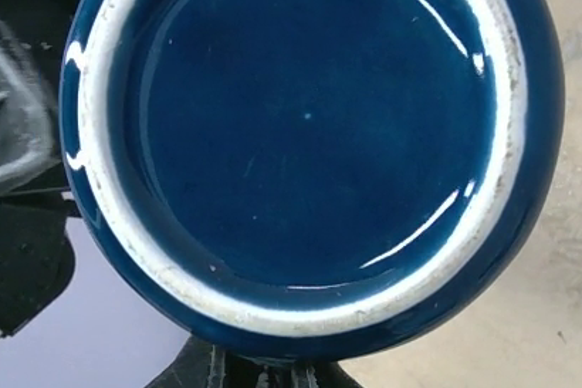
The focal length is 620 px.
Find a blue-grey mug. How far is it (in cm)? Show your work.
Position in the image: (313, 70)
Edges: (61, 132), (559, 132)
Apparent size = 559 − 61 = 498 px
Actual size ≈ 8.2 cm
Distance from the camera = focal length × actual size ÷ apparent size = 620 × 8.2 ÷ 498 = 10.2 cm
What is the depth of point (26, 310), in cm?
33.5
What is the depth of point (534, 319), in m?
0.412
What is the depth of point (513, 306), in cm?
42.7
